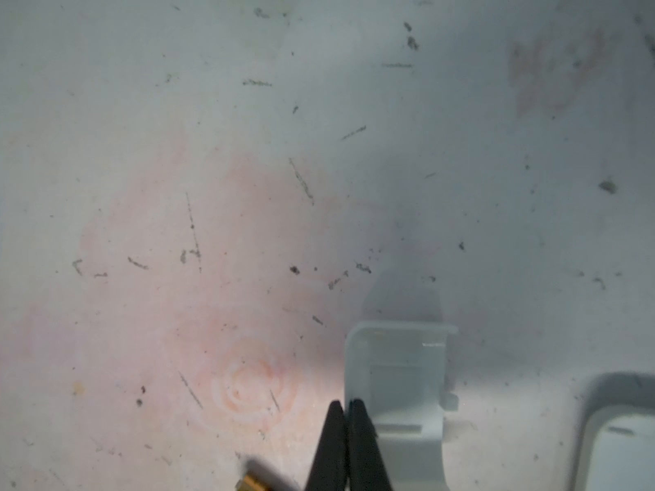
Where along the depth axis is the surface at (619, 136), counting from the camera, in meters? Answer: about 0.082 meters
Is the separation between the surface at (136, 355) and the camera under 0.09 meters? Answer: no
Which has the larger depth value, the surface at (451, 235) or the surface at (115, 34)? Answer: the surface at (115, 34)
Is the surface at (421, 222) or is the surface at (70, 369) the farther one from the camera? Answer: the surface at (70, 369)
Looking at this photo, what's the depth of the surface at (147, 397), in meters? Answer: about 0.128 meters
